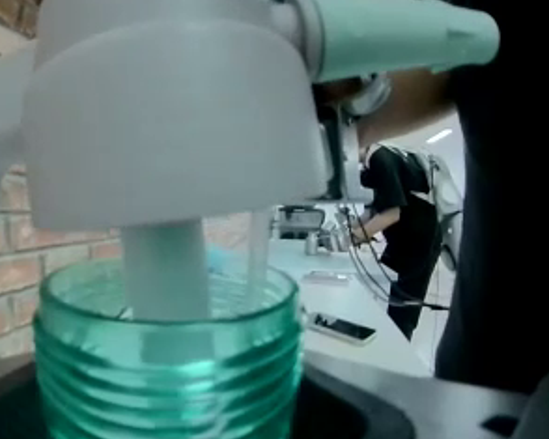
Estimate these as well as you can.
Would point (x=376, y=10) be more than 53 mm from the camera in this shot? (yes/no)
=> yes
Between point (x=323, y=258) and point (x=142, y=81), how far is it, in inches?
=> Around 59.7 in.
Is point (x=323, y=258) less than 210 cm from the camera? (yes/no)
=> yes
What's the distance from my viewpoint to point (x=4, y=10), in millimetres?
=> The camera is 222 mm from point (x=4, y=10).
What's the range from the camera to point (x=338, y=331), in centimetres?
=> 58.2 cm or so.
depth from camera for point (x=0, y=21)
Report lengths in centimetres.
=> It's about 22.0 cm away.
